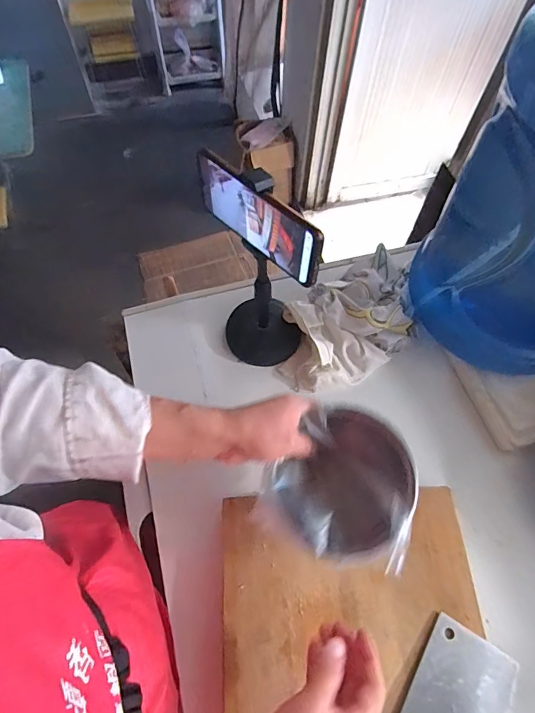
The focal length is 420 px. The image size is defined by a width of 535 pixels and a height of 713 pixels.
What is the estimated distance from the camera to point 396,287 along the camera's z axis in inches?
25.26

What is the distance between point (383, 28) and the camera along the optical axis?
4.326 ft

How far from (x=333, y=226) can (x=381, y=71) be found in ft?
2.063

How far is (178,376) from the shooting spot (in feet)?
2.026

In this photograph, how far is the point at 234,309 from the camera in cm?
64.5

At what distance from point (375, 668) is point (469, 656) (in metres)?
0.148

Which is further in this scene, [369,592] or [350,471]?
[369,592]

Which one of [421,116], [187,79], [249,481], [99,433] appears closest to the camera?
[99,433]

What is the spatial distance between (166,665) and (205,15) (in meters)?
2.695

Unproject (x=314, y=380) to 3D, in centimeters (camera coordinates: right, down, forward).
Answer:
(6.6, 3.6, 58.6)

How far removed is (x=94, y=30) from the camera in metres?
1.982

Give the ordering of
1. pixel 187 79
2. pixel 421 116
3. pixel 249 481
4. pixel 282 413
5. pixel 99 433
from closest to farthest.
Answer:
pixel 99 433, pixel 282 413, pixel 249 481, pixel 421 116, pixel 187 79

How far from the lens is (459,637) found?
0.440 m

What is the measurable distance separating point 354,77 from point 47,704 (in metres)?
1.685

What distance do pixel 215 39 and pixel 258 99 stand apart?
582mm

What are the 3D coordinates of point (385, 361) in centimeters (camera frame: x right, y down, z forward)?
(16.9, 0.9, 60.4)

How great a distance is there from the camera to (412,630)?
44.8 cm

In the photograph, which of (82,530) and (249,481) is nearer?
(82,530)

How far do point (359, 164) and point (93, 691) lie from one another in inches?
73.64

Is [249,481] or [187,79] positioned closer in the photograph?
[249,481]

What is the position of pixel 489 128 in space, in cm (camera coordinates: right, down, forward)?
(22.7, -23.1, 43.6)

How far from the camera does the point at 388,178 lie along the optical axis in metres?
1.860

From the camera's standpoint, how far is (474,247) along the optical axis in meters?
0.531
